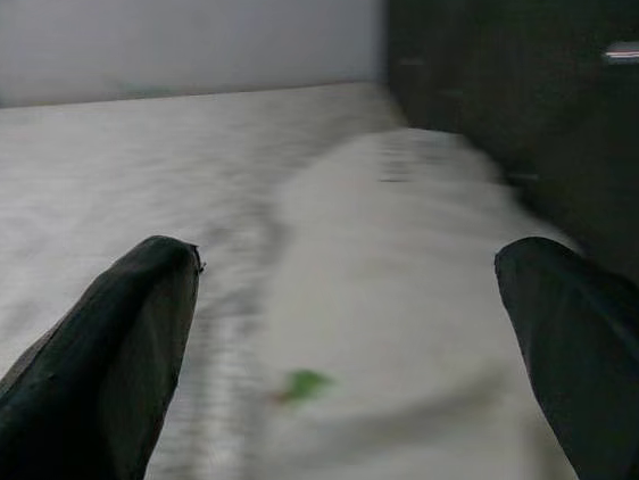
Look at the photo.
Tell me how far into the scene the small green scrap at (304,383) sits, measured from the camera. Reply in plain English.
Answer: The depth at the small green scrap at (304,383) is 38.2 cm.
nearer the camera? the spot at pixel (541,334) or the spot at pixel (46,389)
Reply in plain English.
Answer: Of the spot at pixel (541,334) and the spot at pixel (46,389), the camera is closer to the spot at pixel (46,389).
depth from camera for the spot at pixel (464,212)
Reply in plain English.
Answer: The spot at pixel (464,212) has a depth from the camera of 44.8 cm.
Estimate depth: the spot at pixel (442,308). Reply in plain English.
Answer: From the viewpoint of this photo, the spot at pixel (442,308) is 35.4 cm away.
What's the length of the vector from the small green scrap at (304,383) to the spot at pixel (527,313)? Reply in plain English.
Answer: The small green scrap at (304,383) and the spot at pixel (527,313) are 31.0 cm apart.
